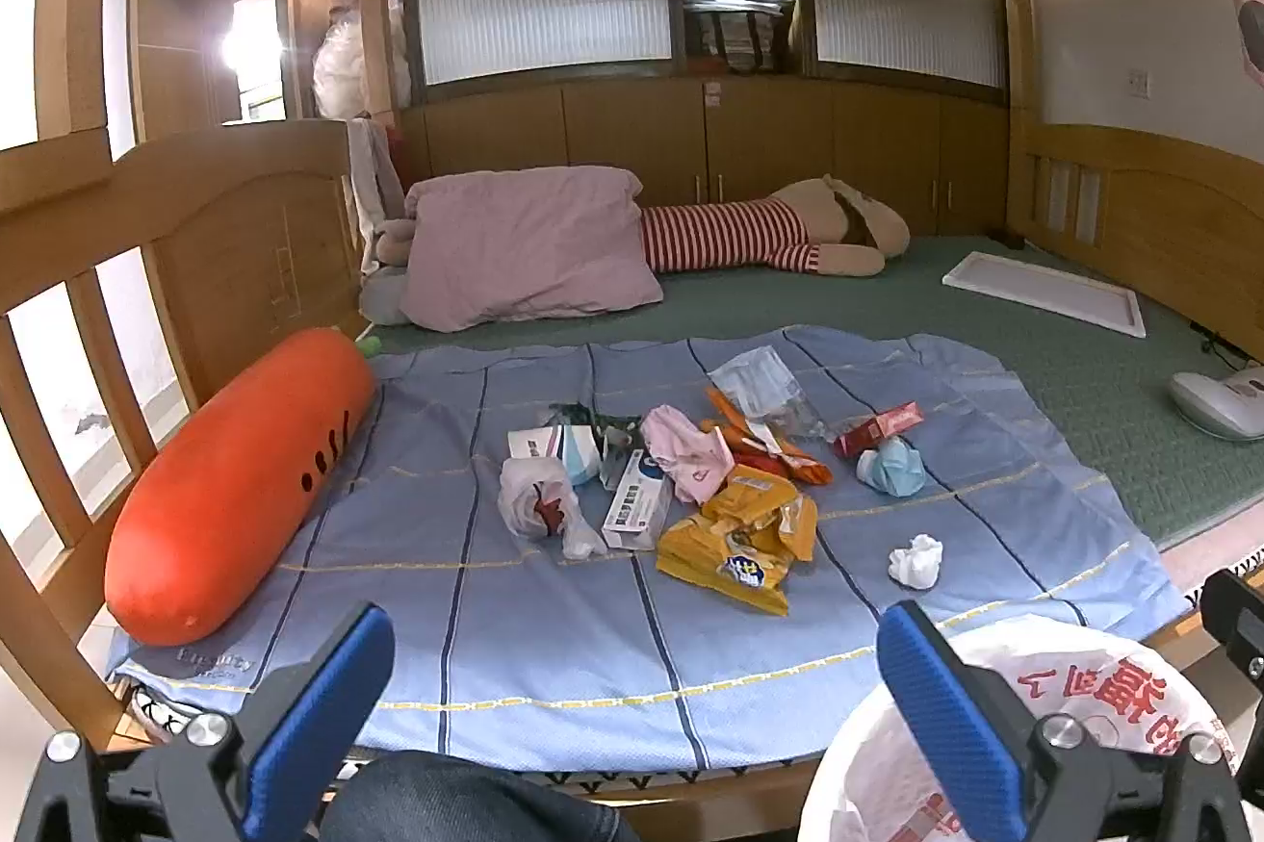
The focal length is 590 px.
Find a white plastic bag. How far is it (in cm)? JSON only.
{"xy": [536, 501], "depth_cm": 50.5}
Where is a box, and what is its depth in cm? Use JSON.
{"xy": [637, 514], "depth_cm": 52.5}
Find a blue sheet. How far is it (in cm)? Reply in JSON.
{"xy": [536, 662], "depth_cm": 40.8}
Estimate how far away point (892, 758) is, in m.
0.293
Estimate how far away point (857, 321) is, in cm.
97.1
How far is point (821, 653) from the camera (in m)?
0.395
